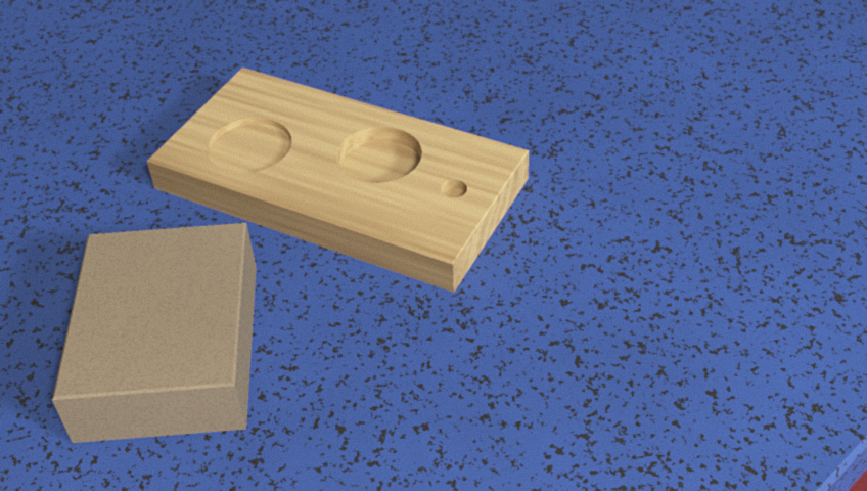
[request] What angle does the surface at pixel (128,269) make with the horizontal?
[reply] About 0°.
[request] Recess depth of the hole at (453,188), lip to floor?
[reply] About 0.005 metres.
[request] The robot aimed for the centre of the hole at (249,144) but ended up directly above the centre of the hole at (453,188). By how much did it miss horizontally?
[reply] About 0.089 metres.
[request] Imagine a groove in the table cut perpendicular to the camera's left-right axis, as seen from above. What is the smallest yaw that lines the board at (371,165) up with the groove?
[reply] About 61°.
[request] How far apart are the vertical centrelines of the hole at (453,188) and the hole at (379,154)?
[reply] About 0.037 metres.
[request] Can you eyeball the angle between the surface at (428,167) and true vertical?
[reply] About 90°.
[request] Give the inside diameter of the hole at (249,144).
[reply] About 0.035 metres.
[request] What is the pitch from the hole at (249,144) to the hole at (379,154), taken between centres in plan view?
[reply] About 0.054 metres.
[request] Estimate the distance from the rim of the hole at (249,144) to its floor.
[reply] About 0.003 metres.
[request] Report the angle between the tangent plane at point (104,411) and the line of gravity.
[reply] About 0°.
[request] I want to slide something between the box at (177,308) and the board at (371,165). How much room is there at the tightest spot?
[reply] About 0.021 metres.
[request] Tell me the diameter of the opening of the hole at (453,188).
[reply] About 0.011 metres.
